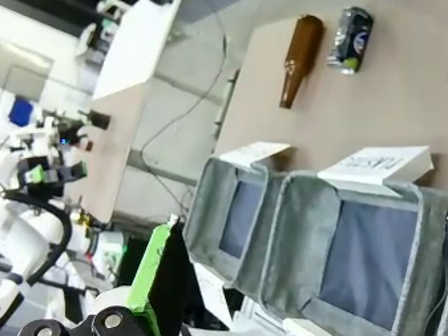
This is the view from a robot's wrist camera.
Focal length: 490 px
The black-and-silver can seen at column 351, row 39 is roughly 5.6 centimetres across.
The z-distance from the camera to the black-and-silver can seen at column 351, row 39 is 82.9 centimetres.
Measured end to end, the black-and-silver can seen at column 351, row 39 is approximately 11.5 centimetres.
